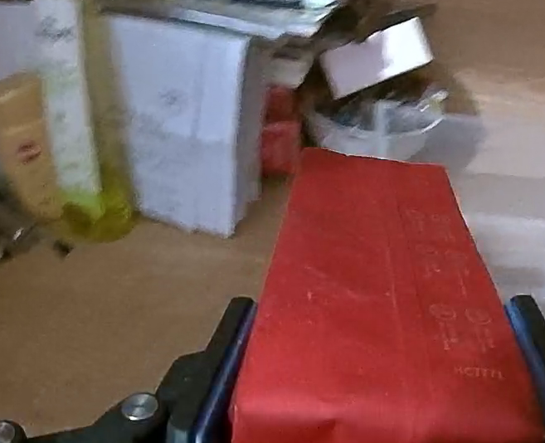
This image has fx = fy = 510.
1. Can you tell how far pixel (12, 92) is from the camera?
roughly 27.3 centimetres
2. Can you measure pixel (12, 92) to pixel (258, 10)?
roughly 15.7 centimetres
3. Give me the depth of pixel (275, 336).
roughly 9.3 centimetres
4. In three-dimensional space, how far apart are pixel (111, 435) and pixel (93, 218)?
roughly 26.2 centimetres
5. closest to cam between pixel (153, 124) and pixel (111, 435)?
pixel (111, 435)
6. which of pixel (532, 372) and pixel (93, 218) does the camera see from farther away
pixel (93, 218)
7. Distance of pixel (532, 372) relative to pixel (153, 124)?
roughly 26.4 centimetres
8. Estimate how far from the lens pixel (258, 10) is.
roughly 28.3 centimetres
